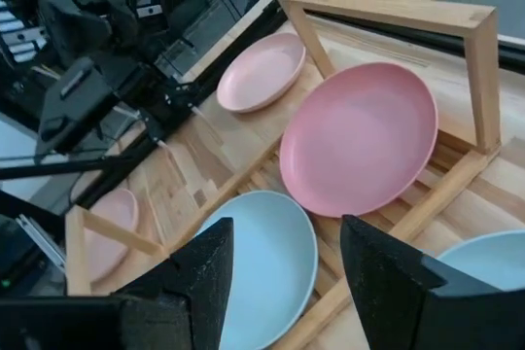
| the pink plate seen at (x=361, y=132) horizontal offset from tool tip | 12 centimeters to the right |
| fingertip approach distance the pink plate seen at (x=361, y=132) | 28 centimeters |
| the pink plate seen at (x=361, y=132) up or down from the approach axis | down |
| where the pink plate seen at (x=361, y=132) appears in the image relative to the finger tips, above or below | above |
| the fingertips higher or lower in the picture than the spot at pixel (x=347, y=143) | lower |
